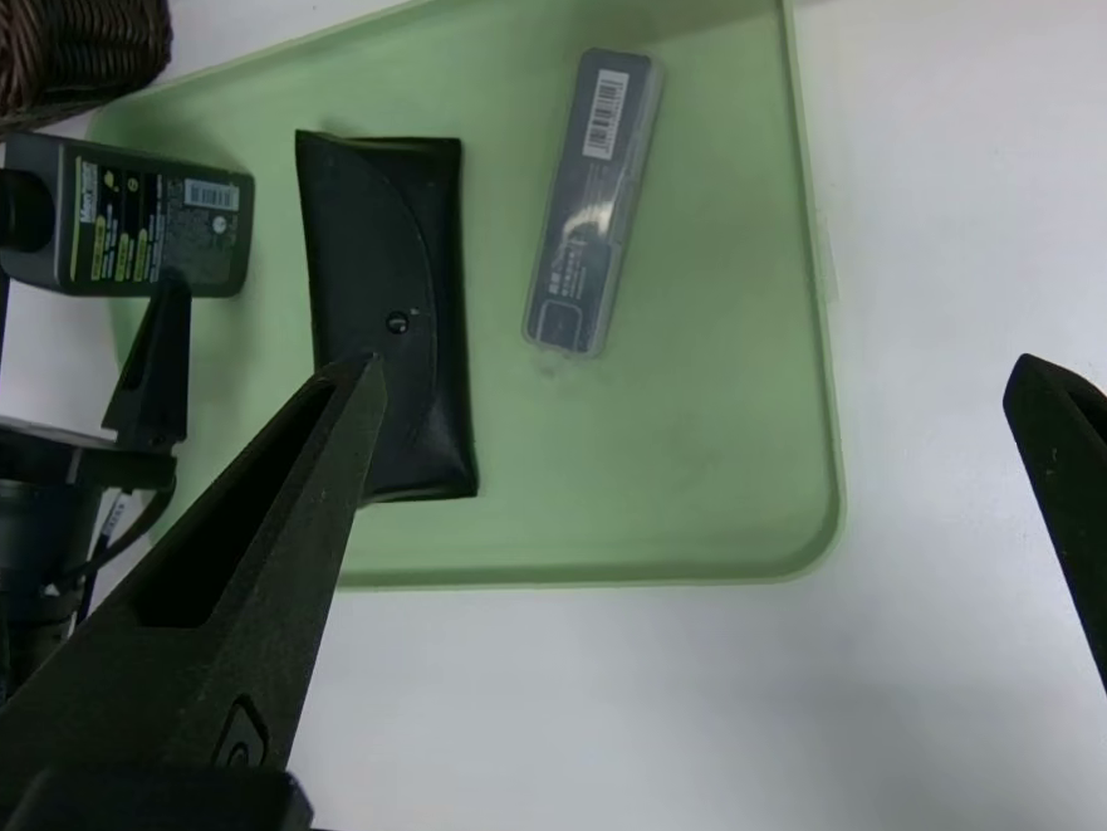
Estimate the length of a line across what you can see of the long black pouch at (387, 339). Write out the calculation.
Physical span ≈ 16.2 cm
Opposite edges: (377, 138), (395, 497)
Span in the image = sqrt((395 - 377)^2 + (497 - 138)^2) = 359 px
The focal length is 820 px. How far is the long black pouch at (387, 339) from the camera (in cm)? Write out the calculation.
Depth = focal length * physical span / span in the image = 820 * 16.2 / 359 = 37.0 cm
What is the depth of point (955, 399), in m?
0.315
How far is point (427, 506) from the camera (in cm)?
40.4
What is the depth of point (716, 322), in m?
0.343
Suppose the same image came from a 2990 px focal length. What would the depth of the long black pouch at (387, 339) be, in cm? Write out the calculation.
Depth = focal length * physical span / span in the image = 2990 * 16.2 / 359 = 134.9 cm
